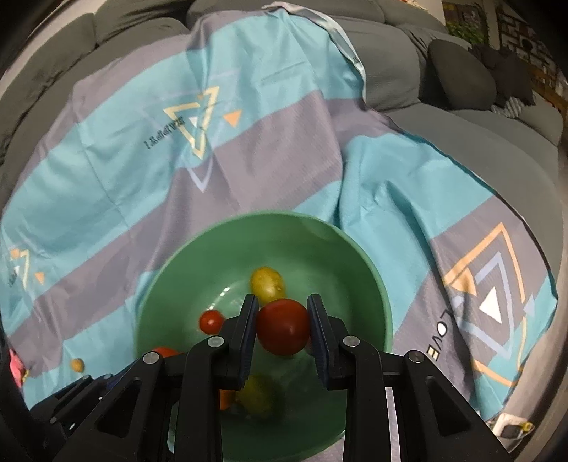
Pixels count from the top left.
Prompt: Give the depth of the surface at (322, 311) relative to the camera.
A. 10.2 centimetres
B. 6.1 centimetres
Response: A. 10.2 centimetres

Prompt: How far from the camera would you say the surface at (176, 111) is?
A. 14.4 centimetres
B. 64.9 centimetres
C. 6.8 centimetres
D. 30.6 centimetres
Response: D. 30.6 centimetres

Prompt: What distance separates the surface at (204, 125) from the camera?
A. 9.8 centimetres
B. 5.4 centimetres
C. 33.0 centimetres
D. 18.0 centimetres
Response: C. 33.0 centimetres

Prompt: Estimate how far from the lens the surface at (280, 326) is.
A. 10.4 centimetres
B. 20.4 centimetres
Response: A. 10.4 centimetres

Prompt: I'd like the distance from the camera to the surface at (171, 296).
A. 19.6 centimetres
B. 13.9 centimetres
C. 39.3 centimetres
D. 27.7 centimetres
Response: A. 19.6 centimetres

